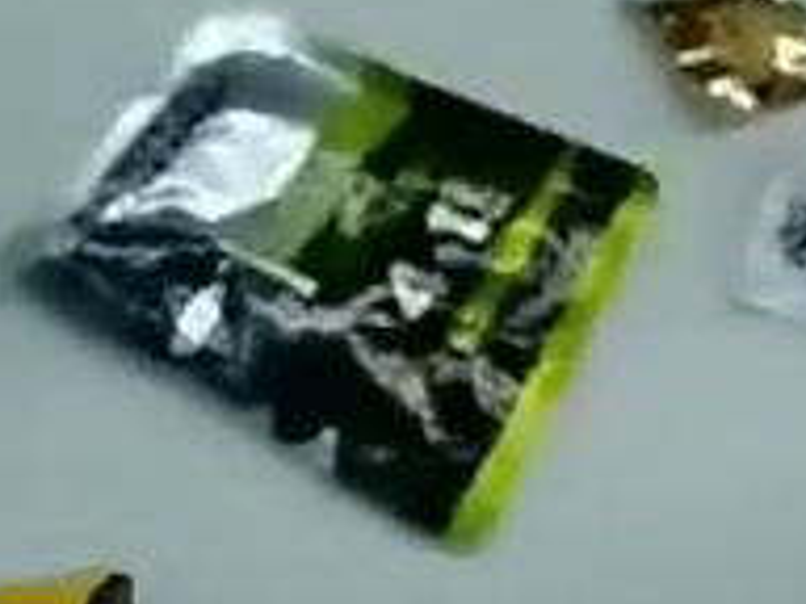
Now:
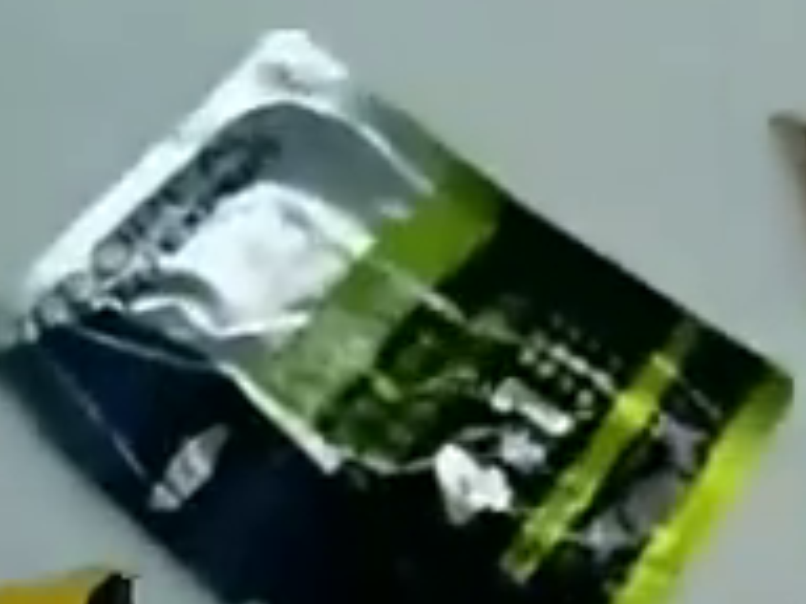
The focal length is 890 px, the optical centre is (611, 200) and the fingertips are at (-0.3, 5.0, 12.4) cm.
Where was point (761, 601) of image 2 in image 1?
[662, 340]
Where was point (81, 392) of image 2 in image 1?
[105, 281]
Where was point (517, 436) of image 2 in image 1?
[448, 246]
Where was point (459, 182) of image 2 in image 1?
[379, 80]
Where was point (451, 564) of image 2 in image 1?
[410, 347]
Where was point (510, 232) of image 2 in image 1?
[422, 109]
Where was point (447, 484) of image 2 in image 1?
[399, 290]
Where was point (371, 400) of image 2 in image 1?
[334, 241]
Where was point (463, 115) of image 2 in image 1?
[374, 36]
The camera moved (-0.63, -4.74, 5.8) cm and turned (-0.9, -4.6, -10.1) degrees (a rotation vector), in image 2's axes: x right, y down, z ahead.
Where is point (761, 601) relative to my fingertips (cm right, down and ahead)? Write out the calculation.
Same point in image 1: (662, 340)
Lens distortion: too large to triangulate
Depth by eye ≈ 17.1 cm
Right of the camera ≈ 3.1 cm
Down from the camera ≈ 8.4 cm
Offset = (right, down, depth) - fingertips = (3.1, 8.4, 17.1) - (-0.3, 5.0, 12.4) = (3.4, 3.4, 4.7) cm
Would closing now pinch that exact spot? no
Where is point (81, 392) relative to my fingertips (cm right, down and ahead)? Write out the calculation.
Same point in image 1: (105, 281)
Lens distortion: too large to triangulate
Depth by eye ≈ 16.9 cm
Right of the camera ≈ -11.8 cm
Down from the camera ≈ 4.3 cm
Offset = (right, down, depth) - fingertips = (-11.8, 4.3, 16.9) - (-0.3, 5.0, 12.4) = (-11.5, -0.7, 4.5) cm
Would closing now pinch that exact spot? no
